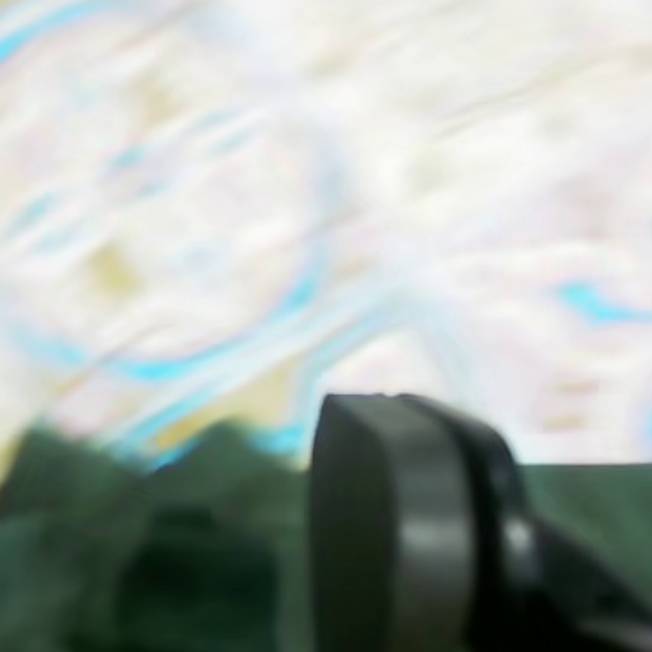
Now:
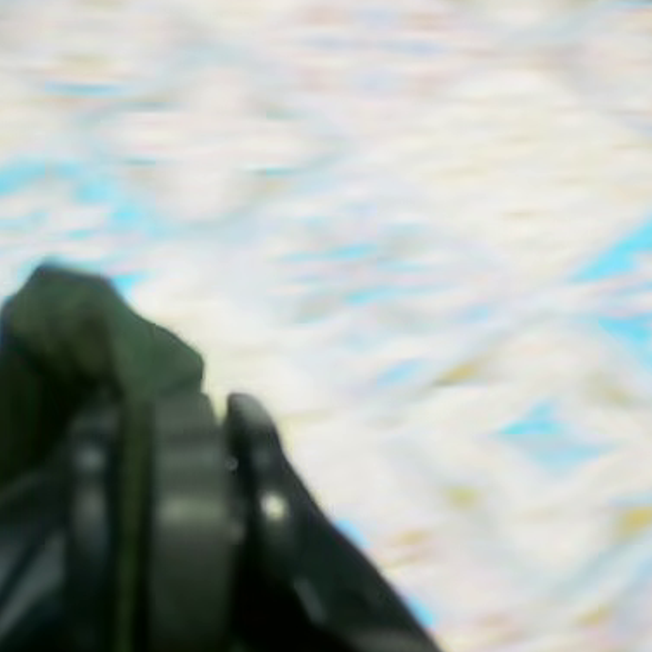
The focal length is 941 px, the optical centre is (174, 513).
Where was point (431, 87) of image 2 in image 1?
out of view
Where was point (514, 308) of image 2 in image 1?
out of view
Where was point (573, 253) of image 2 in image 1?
out of view
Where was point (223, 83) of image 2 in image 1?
out of view
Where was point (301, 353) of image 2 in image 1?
out of view
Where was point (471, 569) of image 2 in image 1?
out of view
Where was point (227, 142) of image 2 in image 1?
out of view
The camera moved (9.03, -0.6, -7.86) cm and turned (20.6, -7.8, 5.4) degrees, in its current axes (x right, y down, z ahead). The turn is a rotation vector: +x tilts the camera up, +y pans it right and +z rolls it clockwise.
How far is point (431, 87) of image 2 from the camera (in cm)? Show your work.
Match in image 1: out of view, so can't triangulate
Depth ≈ 38.2 cm
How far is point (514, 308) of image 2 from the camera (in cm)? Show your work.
Match in image 1: out of view, so can't triangulate
Depth ≈ 32.3 cm
